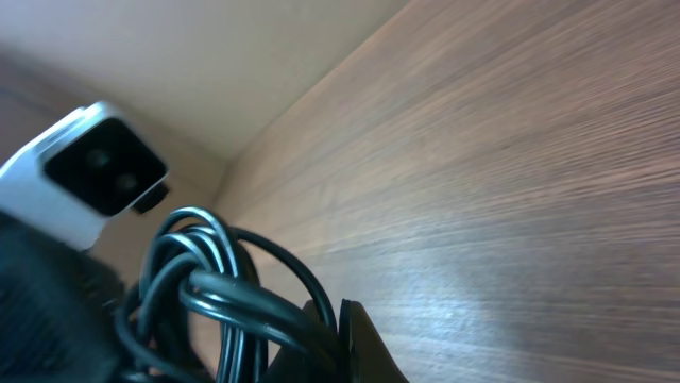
Say whether the spot at pixel (x=592, y=22) is located less than 51 cm from the camera that shot this. Return a boolean. Answer: true
What depth would a depth sensor at the camera report for the spot at pixel (x=625, y=311)? Answer: approximately 15.1 cm
depth from camera for the spot at pixel (x=418, y=231) Answer: approximately 27.6 cm
What's the range from the camera to the spot at pixel (x=294, y=90)? Answer: approximately 73.4 cm
Estimate the distance that separates the spot at pixel (x=266, y=33) and the spot at pixel (x=294, y=90). Answer: approximately 13.5 cm
